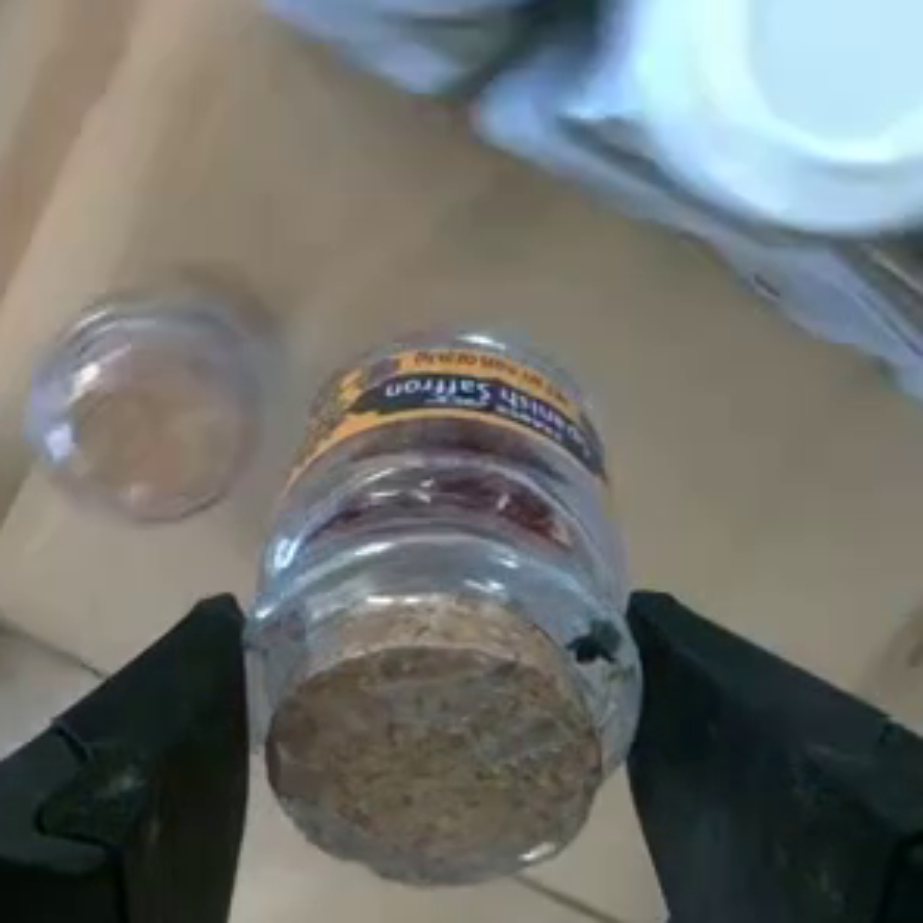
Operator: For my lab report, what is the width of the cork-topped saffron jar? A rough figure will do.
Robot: approximately 3 centimetres
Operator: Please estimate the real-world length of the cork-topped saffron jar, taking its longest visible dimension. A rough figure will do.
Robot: approximately 6 centimetres
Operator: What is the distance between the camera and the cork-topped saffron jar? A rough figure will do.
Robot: approximately 8 centimetres
